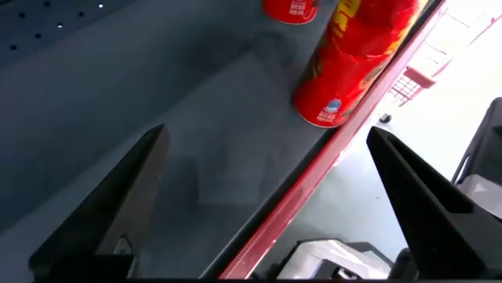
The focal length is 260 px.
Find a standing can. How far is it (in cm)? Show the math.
Location: (354, 64)
Endpoints: (324, 33), (382, 70)
Span in pixels = sqrt((382 - 324)**2 + (70 - 33)**2) = 69 px
Actual span ~ 5.5 cm
Distance = focal length * actual span / span in pixels = 260 * 5.5 / 69 = 20.7 cm
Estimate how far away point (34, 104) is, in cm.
24.7
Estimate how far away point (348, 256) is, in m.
0.97
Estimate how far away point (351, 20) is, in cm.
18.5
